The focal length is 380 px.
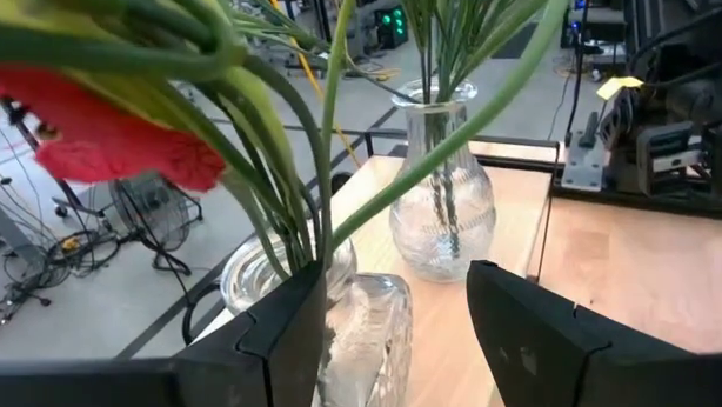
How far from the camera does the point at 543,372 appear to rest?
0.070 metres

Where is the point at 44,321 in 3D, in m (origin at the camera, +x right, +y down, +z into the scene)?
(-1.565, 0.584, 1.845)

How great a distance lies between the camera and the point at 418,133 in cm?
22.5

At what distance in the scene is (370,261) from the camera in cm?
30.4

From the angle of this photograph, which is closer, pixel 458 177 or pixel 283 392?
pixel 283 392

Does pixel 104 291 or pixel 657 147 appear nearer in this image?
pixel 657 147

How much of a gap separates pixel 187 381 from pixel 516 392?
0.070 metres

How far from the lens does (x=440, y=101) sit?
0.687ft

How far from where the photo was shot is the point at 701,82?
0.349m

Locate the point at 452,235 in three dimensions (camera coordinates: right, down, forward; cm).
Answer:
(5.9, 2.1, 24.6)

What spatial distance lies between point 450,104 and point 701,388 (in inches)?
7.12

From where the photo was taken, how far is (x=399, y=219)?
25.8 cm

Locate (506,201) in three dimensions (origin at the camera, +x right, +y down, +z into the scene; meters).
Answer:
(0.129, -0.002, 0.340)

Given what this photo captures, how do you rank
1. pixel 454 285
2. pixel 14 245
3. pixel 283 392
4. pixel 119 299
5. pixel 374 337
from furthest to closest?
pixel 14 245
pixel 119 299
pixel 454 285
pixel 374 337
pixel 283 392

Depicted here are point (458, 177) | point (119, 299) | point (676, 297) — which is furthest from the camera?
point (119, 299)

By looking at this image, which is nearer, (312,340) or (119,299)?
(312,340)

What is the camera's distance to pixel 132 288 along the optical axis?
6.374 ft

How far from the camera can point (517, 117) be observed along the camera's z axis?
2.675 metres

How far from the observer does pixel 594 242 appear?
48.9cm

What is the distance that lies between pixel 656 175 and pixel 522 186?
0.101 m

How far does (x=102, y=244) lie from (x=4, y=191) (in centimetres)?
84.3

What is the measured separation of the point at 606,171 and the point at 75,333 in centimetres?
216.5

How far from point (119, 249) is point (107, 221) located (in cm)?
27.9
